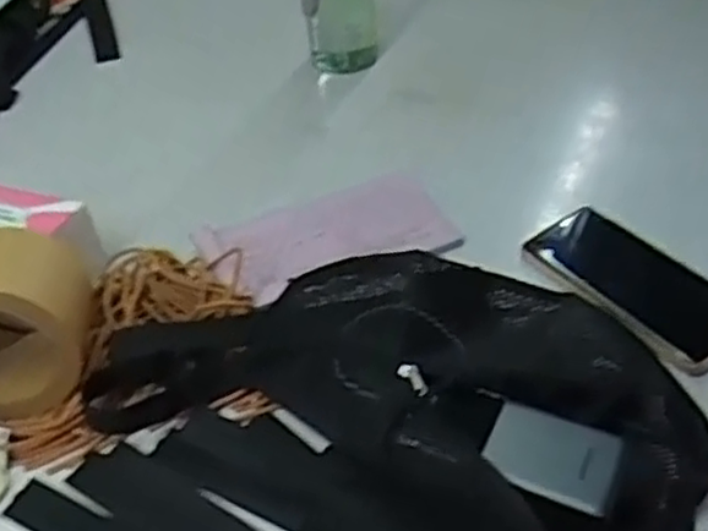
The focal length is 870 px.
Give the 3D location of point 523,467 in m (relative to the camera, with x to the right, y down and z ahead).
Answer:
(0.092, 0.110, 0.472)

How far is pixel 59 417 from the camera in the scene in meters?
0.559

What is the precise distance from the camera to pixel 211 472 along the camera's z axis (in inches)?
21.31

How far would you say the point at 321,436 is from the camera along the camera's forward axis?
54.6 centimetres

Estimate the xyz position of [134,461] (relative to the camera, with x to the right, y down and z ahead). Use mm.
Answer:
(-140, 125, 550)

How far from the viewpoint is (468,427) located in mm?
488

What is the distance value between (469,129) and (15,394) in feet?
2.404

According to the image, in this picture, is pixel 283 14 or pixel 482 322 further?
pixel 283 14

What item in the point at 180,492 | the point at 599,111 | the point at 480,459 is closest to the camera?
the point at 480,459

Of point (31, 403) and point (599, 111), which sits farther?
point (599, 111)

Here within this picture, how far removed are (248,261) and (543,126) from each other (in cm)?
75.6

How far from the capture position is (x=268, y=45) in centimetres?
91.4

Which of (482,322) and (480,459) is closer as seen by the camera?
(480,459)

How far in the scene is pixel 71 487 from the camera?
21.18 inches

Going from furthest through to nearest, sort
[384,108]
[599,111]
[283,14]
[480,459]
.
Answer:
[599,111] > [384,108] > [283,14] > [480,459]

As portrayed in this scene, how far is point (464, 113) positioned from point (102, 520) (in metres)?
0.734

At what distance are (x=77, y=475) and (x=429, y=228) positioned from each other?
31.9 cm

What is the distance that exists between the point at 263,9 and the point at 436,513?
21.97 inches

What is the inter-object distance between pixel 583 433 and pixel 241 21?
0.585 metres

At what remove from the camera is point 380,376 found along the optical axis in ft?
1.696

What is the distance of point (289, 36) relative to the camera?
88.3 centimetres

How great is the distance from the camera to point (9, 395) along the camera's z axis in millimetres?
559

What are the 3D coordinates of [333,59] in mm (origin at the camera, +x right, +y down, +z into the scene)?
(-21, -211, 895)
